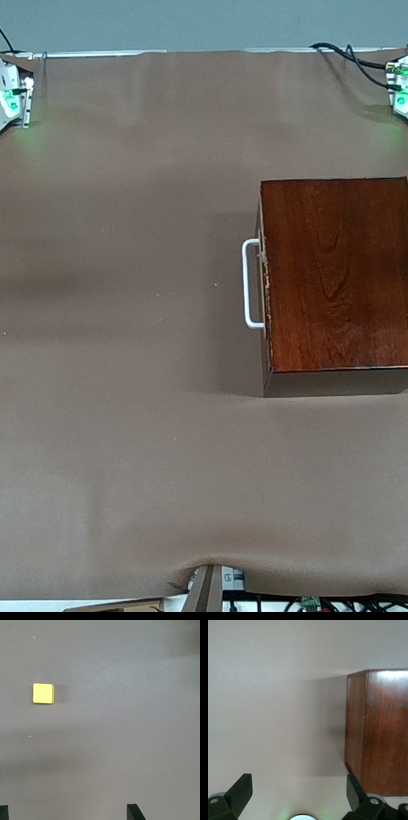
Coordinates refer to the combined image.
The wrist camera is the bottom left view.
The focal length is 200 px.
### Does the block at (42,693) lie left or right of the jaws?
left

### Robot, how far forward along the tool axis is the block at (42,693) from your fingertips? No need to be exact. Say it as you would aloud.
three hundred seventy-four millimetres

